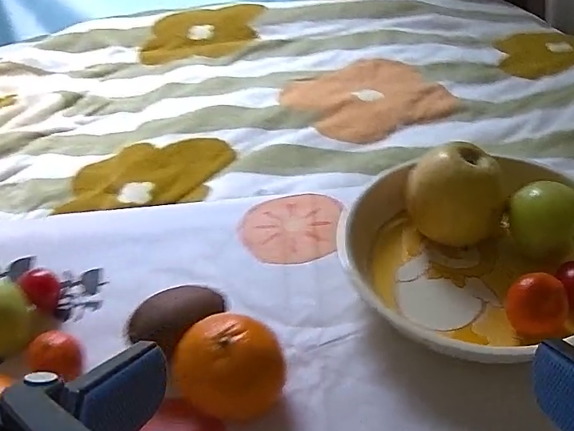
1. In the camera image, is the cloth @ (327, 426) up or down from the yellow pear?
Down
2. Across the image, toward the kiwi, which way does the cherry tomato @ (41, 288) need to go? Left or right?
Right
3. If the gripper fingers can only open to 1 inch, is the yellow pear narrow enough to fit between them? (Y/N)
N
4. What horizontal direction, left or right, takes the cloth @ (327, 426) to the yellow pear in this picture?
Right
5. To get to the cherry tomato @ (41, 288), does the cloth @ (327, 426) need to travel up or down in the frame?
Up
